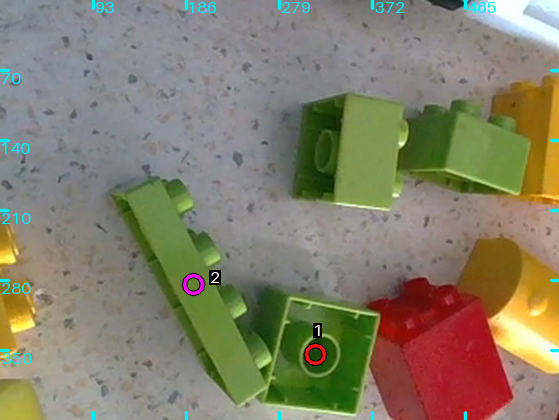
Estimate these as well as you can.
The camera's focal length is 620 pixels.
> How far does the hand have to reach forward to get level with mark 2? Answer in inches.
2.3 in
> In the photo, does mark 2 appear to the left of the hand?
yes
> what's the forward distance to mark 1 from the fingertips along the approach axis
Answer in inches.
3.0 in
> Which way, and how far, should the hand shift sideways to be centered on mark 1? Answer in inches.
left 0.4 in
